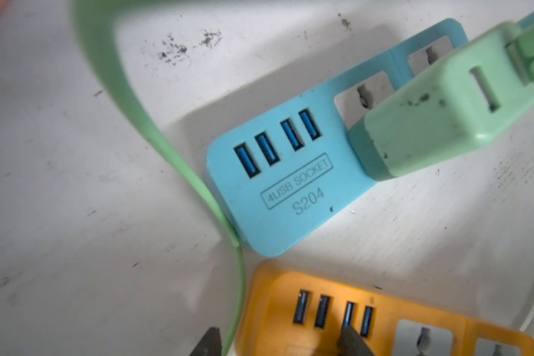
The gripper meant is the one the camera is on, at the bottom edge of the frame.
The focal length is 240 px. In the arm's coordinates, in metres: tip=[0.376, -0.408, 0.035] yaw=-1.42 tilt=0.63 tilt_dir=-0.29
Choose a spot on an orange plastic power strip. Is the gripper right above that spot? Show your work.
Orange plastic power strip: at (287, 354)
Going straight down, the gripper lands at: (278, 338)
Error right in the image ≈ 0.003 m
Error up in the image ≈ -0.005 m
Image right, in the arm's axes = (cos(yaw), sin(yaw)) = (cos(-1.42), sin(-1.42)) = (0.150, -0.989)
Image up, in the arm's axes = (-sin(yaw), cos(yaw)) = (0.989, 0.150)
Move = error right * image right + error up * image up = 0.003 * (0.150, -0.989) + (-0.005) * (0.989, 0.150) = (-0.004, -0.004) m
New position = tip + move = (0.376, -0.408) + (-0.004, -0.004) = (0.372, -0.412) m
Length of the move = sqrt((-0.004)^2 + (-0.004)^2) = 0.006 m
Lined up (within 0.02 m)? 0.006 < 0.02, so yes
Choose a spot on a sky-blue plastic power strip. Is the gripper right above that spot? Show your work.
Sky-blue plastic power strip: at (285, 169)
Going straight down, the gripper lands at: (278, 338)
Error right in the image ≈ 0.002 m
Error up in the image ≈ 0.063 m
Image right, in the arm's axes = (cos(yaw), sin(yaw)) = (cos(-1.42), sin(-1.42)) = (0.150, -0.989)
Image up, in the arm's axes = (-sin(yaw), cos(yaw)) = (0.989, 0.150)
Move = error right * image right + error up * image up = 0.002 * (0.150, -0.989) + 0.063 * (0.989, 0.150) = (0.063, 0.007) m
New position = tip + move = (0.376, -0.408) + (0.063, 0.007) = (0.439, -0.401) m
Length of the move = sqrt(0.063^2 + 0.007^2) = 0.063 m
Lined up (within 0.02 m)? 0.063 >= 0.02, so no
